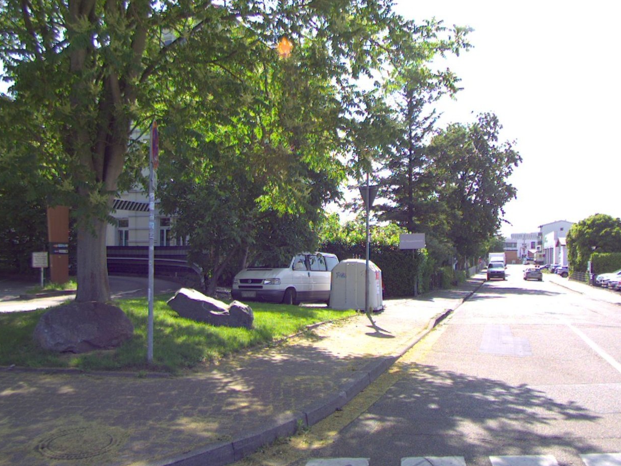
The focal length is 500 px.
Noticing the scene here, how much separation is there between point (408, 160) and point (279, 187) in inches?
1084

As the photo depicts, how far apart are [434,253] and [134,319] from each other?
2489 cm

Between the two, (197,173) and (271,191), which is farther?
(271,191)

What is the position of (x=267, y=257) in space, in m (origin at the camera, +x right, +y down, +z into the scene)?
(-1.30, 0.72, 15.05)

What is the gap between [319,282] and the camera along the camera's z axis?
54.8 ft

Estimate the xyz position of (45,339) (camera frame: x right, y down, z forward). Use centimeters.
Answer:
(-335, 130, 607)

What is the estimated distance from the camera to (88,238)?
8613mm

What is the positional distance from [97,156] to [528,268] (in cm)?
5589

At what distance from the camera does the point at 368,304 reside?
48.1 feet

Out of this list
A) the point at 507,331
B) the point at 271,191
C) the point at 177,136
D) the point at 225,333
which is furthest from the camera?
the point at 507,331

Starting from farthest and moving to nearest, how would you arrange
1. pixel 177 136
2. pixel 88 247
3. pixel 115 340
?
pixel 88 247 > pixel 177 136 > pixel 115 340

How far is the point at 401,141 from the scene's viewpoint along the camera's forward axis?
7.71 m

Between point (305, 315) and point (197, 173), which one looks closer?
point (197, 173)

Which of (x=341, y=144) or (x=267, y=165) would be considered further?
(x=341, y=144)

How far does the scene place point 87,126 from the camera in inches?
335

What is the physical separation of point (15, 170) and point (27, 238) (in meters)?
16.7

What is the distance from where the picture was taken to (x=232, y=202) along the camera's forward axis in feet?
51.1

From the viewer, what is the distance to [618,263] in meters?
44.9

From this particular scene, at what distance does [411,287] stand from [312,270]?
9.37 m

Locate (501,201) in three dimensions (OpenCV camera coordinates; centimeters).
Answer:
(1469, -234, 3961)

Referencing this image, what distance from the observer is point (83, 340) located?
6.24 meters

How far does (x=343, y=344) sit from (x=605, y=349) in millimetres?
4716

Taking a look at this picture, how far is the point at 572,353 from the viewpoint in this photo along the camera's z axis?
8647 mm
